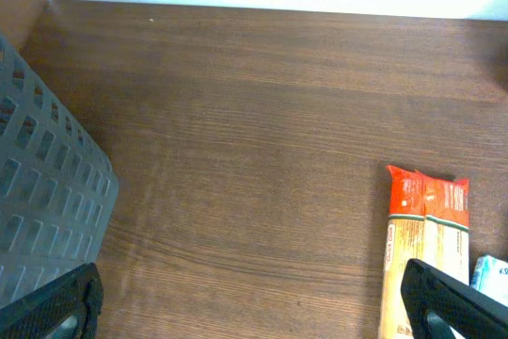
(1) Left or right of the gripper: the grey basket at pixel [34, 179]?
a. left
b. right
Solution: a.
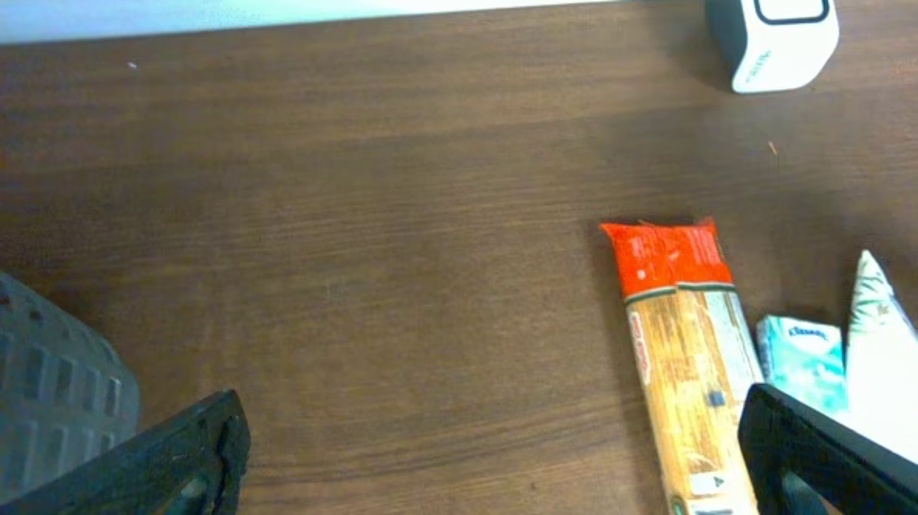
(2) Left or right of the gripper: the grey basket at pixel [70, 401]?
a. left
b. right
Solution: a.
